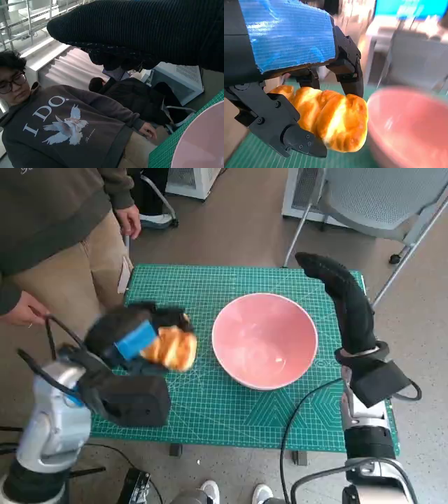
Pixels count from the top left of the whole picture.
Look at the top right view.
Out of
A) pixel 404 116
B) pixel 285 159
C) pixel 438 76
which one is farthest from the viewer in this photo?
pixel 438 76

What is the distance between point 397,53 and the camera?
1.04 metres

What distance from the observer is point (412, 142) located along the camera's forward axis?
0.30 metres

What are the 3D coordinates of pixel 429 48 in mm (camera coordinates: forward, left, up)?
(919, -639, 246)

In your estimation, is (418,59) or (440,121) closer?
(440,121)

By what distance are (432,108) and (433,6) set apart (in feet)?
4.14

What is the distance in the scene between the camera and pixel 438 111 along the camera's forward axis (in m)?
0.29

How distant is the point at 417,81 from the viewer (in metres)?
1.07

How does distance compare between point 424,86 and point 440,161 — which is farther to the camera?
point 424,86

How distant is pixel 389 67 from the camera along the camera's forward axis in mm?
1116

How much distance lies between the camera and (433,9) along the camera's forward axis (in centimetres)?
115.2

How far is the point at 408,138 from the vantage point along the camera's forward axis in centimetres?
31.0

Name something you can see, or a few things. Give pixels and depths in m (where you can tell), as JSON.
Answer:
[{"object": "blurred bowl", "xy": [409, 126], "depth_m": 0.317}, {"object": "bread", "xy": [333, 121]}]

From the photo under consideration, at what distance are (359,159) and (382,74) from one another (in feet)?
3.35

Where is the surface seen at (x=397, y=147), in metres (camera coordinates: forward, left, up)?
(0.295, -0.135, -0.136)

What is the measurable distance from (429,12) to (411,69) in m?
0.56

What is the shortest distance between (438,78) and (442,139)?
35.87 inches

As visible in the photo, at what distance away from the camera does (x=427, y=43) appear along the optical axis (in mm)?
911
